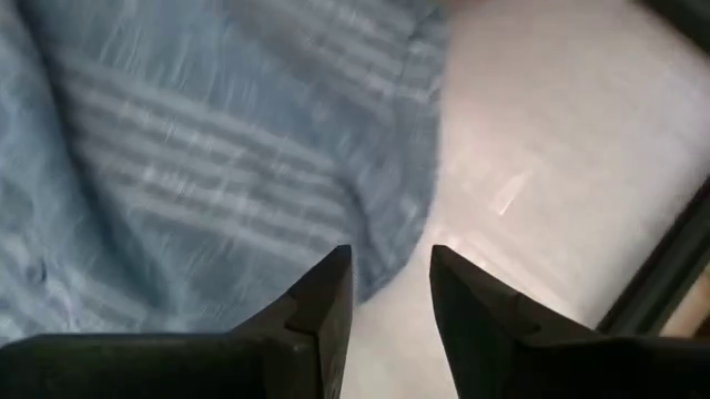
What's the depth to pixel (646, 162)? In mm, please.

230 mm

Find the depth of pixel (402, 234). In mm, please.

216 mm

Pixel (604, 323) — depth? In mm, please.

216 mm

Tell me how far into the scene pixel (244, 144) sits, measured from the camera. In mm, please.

218 mm

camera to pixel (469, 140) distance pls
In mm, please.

228 mm

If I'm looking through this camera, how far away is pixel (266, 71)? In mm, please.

218 mm

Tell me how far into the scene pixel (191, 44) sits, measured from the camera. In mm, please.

219 mm

